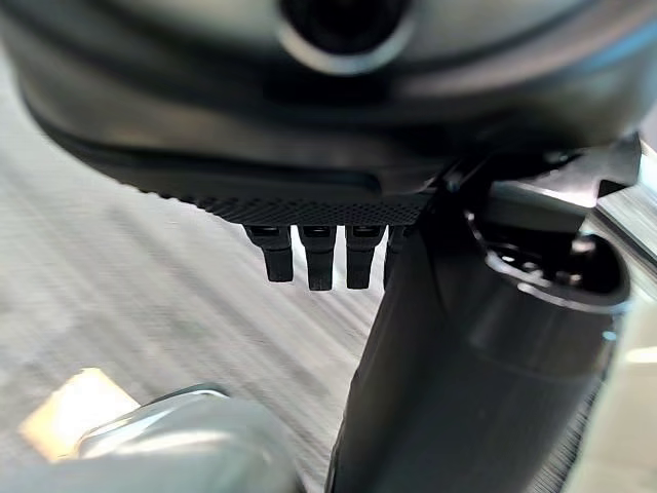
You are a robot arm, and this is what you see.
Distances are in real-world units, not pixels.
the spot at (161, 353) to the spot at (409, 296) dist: 61.1 cm.
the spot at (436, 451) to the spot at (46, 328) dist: 73.0 cm.
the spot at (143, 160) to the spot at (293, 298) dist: 55.8 cm.
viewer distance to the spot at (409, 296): 6.1 cm.
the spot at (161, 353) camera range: 54.8 cm.
